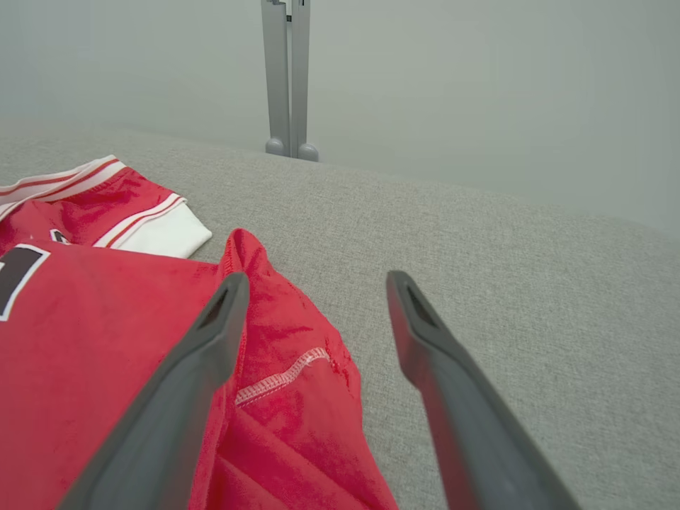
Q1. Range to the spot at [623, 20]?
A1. 46.7 centimetres

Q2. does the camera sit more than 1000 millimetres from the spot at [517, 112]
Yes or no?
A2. No

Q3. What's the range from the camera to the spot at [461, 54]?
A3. 53.1 centimetres

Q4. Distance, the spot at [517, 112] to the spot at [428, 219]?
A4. 36.2 centimetres

